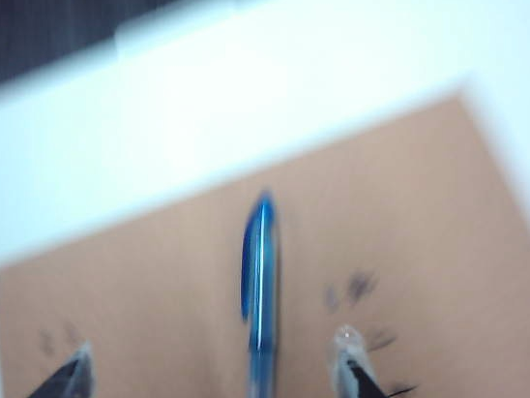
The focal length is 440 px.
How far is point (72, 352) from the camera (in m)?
0.209
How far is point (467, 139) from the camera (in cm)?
21.2
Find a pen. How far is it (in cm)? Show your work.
Location: (258, 262)
Edge pixels: (241, 307), (276, 307)
Size in pixels = 276 - 241 = 35 px
Physical size ≈ 1.6 cm
Depth = focal length × physical size / size in pixels = 440 × 1.6 / 35 = 20.1 cm
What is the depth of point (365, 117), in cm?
22.6
